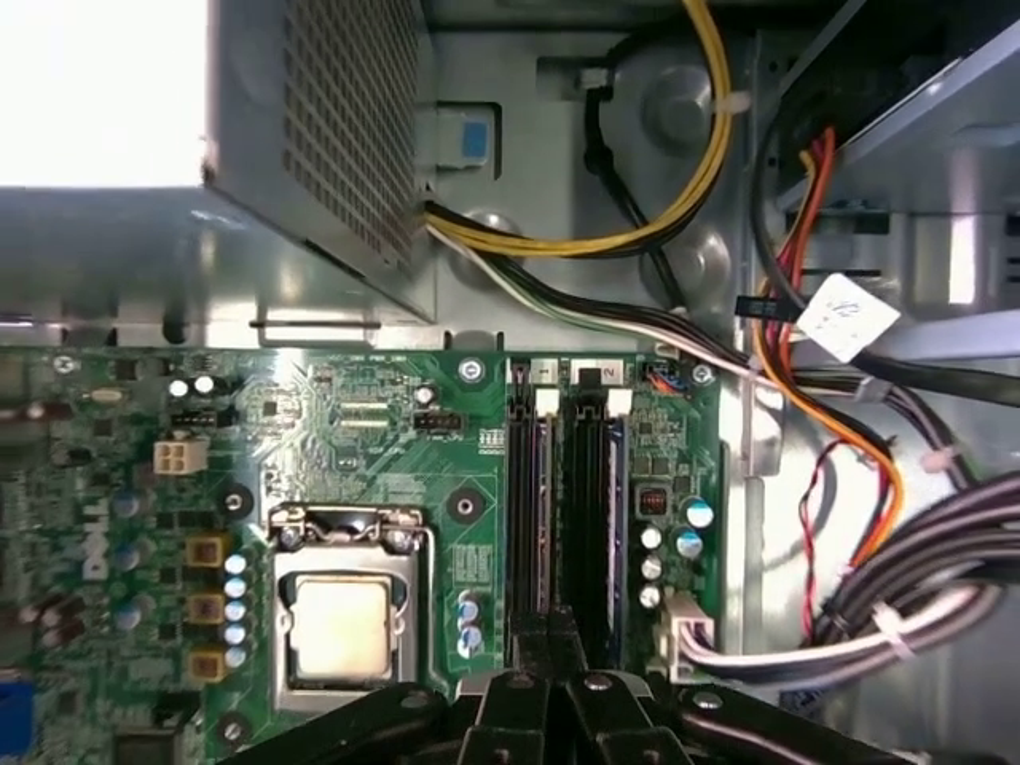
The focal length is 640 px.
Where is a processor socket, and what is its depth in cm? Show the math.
Location: (345, 623)
Edge pixels: (340, 576), (340, 682)
Size in the image = 682 − 576 = 106 px
True size ≈ 3.4 cm
Depth = focal length × true size / size in the image = 640 × 3.4 / 106 = 20.5 cm
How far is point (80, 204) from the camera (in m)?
0.067
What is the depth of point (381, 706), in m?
0.103
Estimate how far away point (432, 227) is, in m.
0.189
